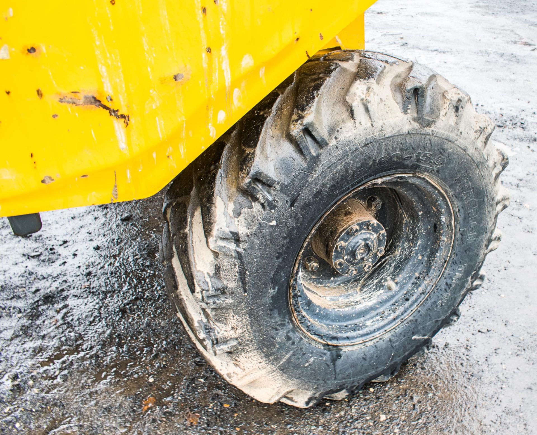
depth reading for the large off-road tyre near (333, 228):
5.3 feet
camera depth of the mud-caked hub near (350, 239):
5.2 feet
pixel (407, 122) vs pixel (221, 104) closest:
Pixel (221, 104)
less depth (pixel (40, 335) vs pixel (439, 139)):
Pixel (439, 139)
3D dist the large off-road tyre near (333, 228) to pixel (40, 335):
3.0 feet
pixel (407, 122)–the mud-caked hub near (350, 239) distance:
1.0 feet
